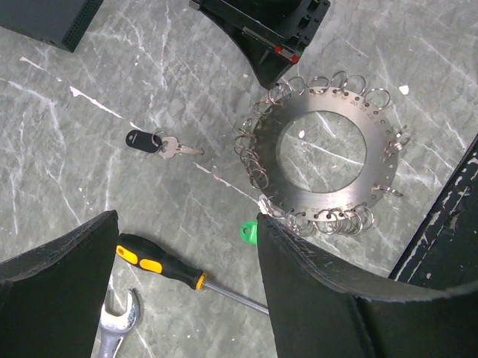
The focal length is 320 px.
Q1. Which way, rightward or leftward in the camera's view, must the screwdriver shaft at pixel column 208, row 283 be slid to knock into the silver wrench at pixel column 115, row 326?
A1. leftward

Q2. If this photo were rotated 90 degrees counterclockwise, would the silver wrench at pixel column 115, row 326 end up below or above the screwdriver shaft at pixel column 208, row 283?
A2. below

